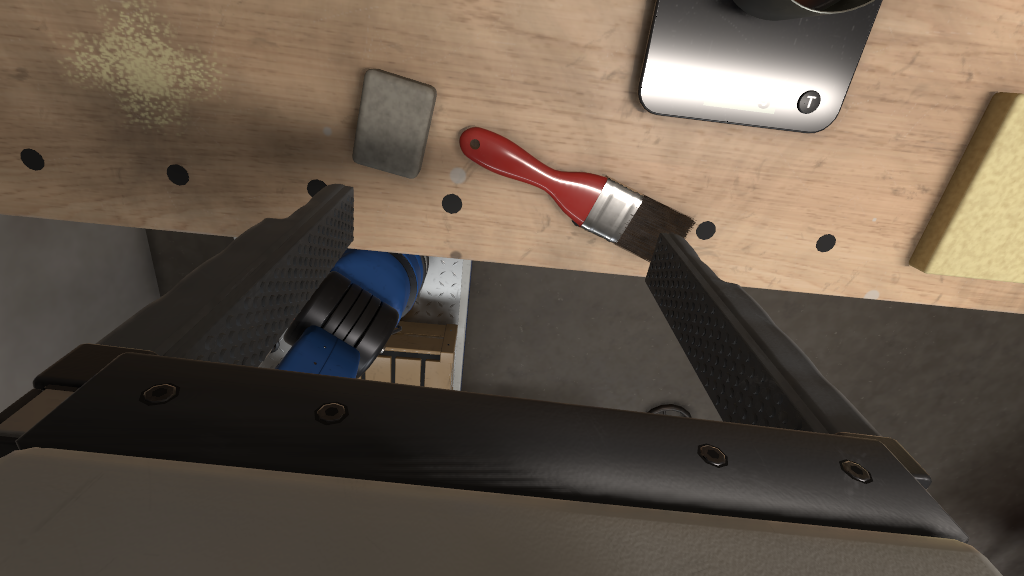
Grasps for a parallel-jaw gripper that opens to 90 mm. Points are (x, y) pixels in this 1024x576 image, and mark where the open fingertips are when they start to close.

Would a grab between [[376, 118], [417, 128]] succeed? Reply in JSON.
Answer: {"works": false, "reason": "too_narrow"}

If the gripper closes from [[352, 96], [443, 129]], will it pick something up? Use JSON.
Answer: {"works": true}

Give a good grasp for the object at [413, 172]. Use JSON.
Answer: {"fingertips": [[350, 109], [441, 136]]}

